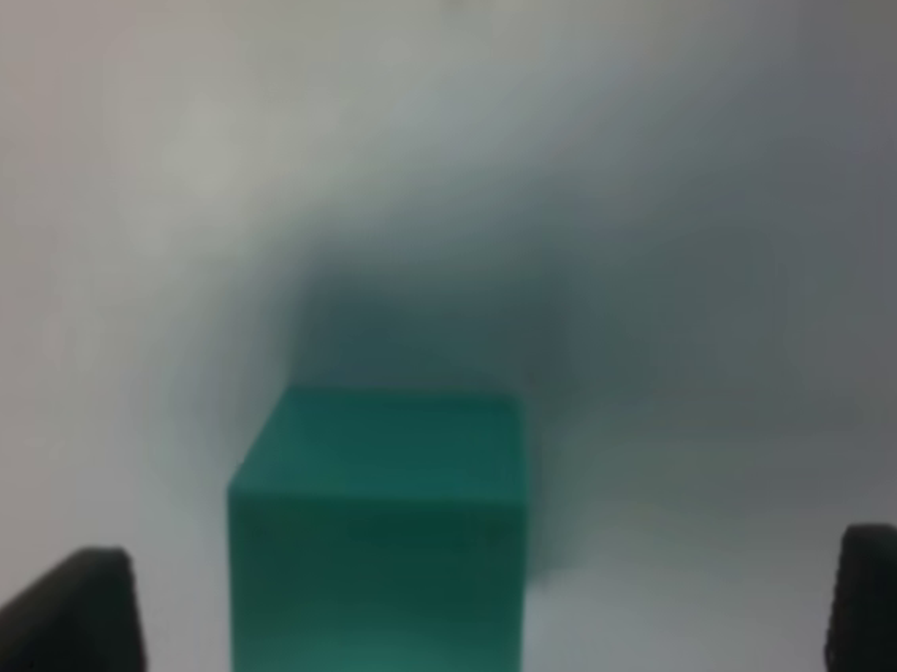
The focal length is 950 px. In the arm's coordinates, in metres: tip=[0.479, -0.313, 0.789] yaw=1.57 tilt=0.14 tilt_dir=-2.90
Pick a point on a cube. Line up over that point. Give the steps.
Cube: pixel (379, 555)
Going straight down, the gripper lands at: (473, 548)
Offset right in the picture ≈ -0.013 m
Offset up in the picture ≈ -0.001 m
Picture right, in the arm's axes = (cos(yaw), sin(yaw)) = (cos(1.57), sin(1.57)) = (0.001, 1.000)
Picture up, in the arm's axes = (-sin(yaw), cos(yaw)) = (-1.000, 0.001)
Move = offset right × picture right + offset up × picture up = -0.013 × (0.001, 1.000) + (-0.001) × (-1.000, 0.001) = (0.001, -0.013) m
Goal = tip + move = (0.479, -0.313) + (0.001, -0.013) = (0.480, -0.326) m
Distance to move = √(0.001² + (-0.013)²) = 0.013 m
Lined up to begin with (within 0.02 m)? 0.013 < 0.02, so yes
